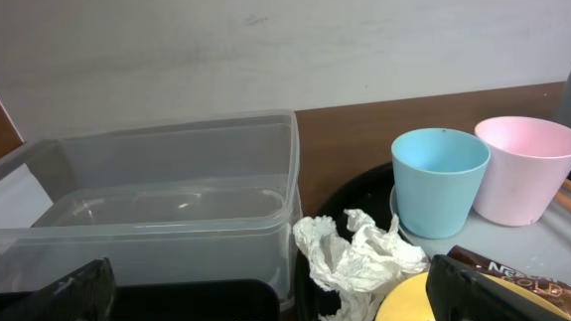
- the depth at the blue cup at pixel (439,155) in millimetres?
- 303 mm
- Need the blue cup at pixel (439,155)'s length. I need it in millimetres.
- 101 mm
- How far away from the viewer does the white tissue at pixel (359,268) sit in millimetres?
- 240 mm
